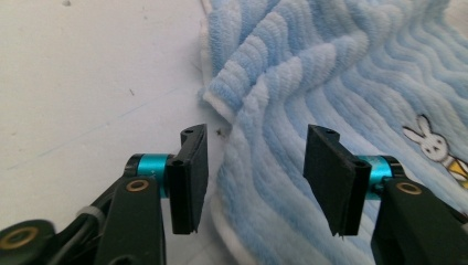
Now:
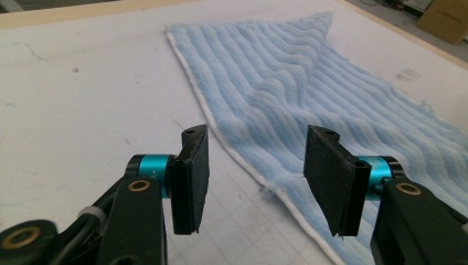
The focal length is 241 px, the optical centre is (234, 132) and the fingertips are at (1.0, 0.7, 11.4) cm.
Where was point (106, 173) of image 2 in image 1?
[105, 134]
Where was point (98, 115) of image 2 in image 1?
[95, 59]
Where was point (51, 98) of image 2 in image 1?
[36, 39]
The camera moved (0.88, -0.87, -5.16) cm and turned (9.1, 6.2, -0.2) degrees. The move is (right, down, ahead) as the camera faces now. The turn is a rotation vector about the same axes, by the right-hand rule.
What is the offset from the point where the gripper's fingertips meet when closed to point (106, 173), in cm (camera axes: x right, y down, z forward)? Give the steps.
Match in image 1: (105, 134)
Lens distortion: small
Without the rotation = (105, 134) rotated by (-9.1, -6.2, 0.2) degrees = (67, 174)
Parallax in x = 67 - 106 = -39 px
Pixels from centre = 67 - 234 = -167 px
Depth = (focal length · move right - pixels from centre · move ahead) / parallax = (241 · 0.88 - (-167) · (-5.16)) / (-39) = (212.08 - 861.72) / (-39) = -649.64 / (-39) = 16.7 cm
Right of the camera = (x - centre x) · depth / focal length = (106 - 234) · 16.7 / 241 = -8.9 cm
Down from the camera = (y - centre y) · depth / focal length = (173 - 132) · 16.7 / 241 = 2.8 cm
Offset = (right, down, depth) - fingertips = (-8.9, 2.8, 16.7) - (1.0, 0.7, 11.4) = (-9.9, 2.1, 5.3) cm
Between the fingers? no
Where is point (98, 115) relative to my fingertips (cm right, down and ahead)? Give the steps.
Match in image 1: (95, 59)
Lens distortion: small
Without the rotation = (95, 59) rotated by (-9.1, -6.2, 0.2) degrees = (64, 95)
Parallax in x = 64 - 98 = -34 px
Pixels from centre = 64 - 234 = -170 px
Depth = (focal length · move right - pixels from centre · move ahead) / parallax = (241 · 0.88 - (-170) · (-5.16)) / (-34) = (212.08 - 877.2) / (-34) = -665.12 / (-34) = 19.6 cm
Right of the camera = (x - centre x) · depth / focal length = (98 - 234) · 19.6 / 241 = -11.1 cm
Down from the camera = (y - centre y) · depth / focal length = (115 - 132) · 19.6 / 241 = -1.4 cm
Offset = (right, down, depth) - fingertips = (-11.1, -1.4, 19.6) - (1.0, 0.7, 11.4) = (-12.1, -2.1, 8.2) cm
Between the fingers? no
